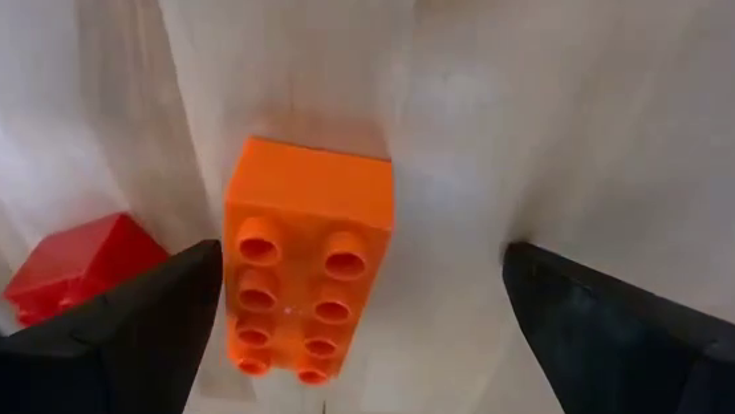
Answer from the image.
<question>sideways offset the orange eight-stud block at (308, 256) vs gripper</question>
<answer>1.4 centimetres to the left</answer>
<question>Tell me the sideways distance I'd have to cover to line up with the small red block at (82, 270).
Options: 6.3 centimetres to the left | 6.3 centimetres to the right</question>
<answer>6.3 centimetres to the left</answer>
<question>Need depth of the small red block at (82, 270) from the camera.
Options: 6.2 centimetres | 9.1 centimetres | 13.4 centimetres | 19.8 centimetres</question>
<answer>9.1 centimetres</answer>
